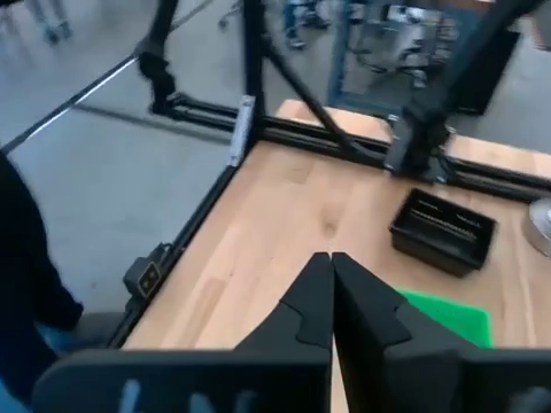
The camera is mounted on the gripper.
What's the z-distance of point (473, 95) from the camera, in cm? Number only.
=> 241
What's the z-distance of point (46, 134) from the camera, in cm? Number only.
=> 237
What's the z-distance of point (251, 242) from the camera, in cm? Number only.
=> 67
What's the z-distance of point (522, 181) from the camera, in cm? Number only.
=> 76
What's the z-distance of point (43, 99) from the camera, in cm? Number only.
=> 263
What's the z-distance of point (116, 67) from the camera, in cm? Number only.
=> 293
